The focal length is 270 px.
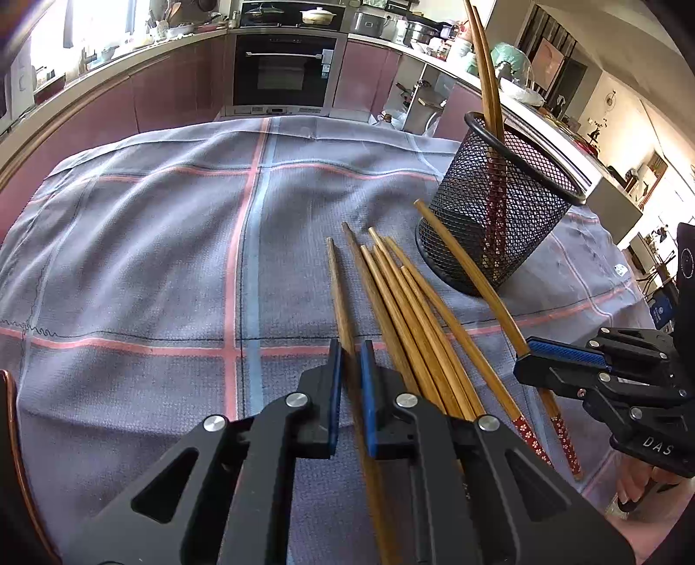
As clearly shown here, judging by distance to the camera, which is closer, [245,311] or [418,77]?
[245,311]

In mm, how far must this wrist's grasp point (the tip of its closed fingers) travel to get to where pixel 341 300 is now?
27

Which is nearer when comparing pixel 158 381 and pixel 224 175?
pixel 158 381

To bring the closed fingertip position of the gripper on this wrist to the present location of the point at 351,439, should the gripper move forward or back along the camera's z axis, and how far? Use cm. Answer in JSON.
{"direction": "back", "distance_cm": 2.6}

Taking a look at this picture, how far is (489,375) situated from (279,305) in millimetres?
121

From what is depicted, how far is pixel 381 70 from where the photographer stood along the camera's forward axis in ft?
5.416

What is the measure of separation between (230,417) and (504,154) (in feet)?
0.566

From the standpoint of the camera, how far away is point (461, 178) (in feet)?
0.443

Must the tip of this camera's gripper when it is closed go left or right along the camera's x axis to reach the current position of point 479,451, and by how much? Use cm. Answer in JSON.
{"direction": "right", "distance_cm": 3.7}

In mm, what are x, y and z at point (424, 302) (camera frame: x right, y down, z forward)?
(44, 12, 152)

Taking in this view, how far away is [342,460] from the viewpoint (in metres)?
0.098

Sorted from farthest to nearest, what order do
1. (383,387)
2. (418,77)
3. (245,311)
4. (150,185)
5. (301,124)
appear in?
(418,77)
(301,124)
(150,185)
(245,311)
(383,387)

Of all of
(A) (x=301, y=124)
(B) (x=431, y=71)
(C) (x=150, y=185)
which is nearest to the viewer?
(C) (x=150, y=185)

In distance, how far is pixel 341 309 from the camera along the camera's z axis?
139 mm

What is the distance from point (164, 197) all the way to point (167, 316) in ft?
0.329

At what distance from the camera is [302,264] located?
6.01 inches

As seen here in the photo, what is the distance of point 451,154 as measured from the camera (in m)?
0.281

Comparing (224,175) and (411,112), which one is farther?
(411,112)

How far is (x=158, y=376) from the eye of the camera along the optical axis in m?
0.097

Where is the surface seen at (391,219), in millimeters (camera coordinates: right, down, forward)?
(31, -46, 194)

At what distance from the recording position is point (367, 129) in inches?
10.77

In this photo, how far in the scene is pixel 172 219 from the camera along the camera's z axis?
0.484ft

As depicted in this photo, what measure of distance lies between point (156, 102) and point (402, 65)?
1.585 meters

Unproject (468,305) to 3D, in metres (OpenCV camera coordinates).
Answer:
(0.078, 0.016, 0.163)

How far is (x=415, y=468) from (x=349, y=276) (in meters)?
0.114

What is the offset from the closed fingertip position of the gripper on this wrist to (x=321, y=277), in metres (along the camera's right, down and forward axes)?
(-0.016, -0.037, 0.020)
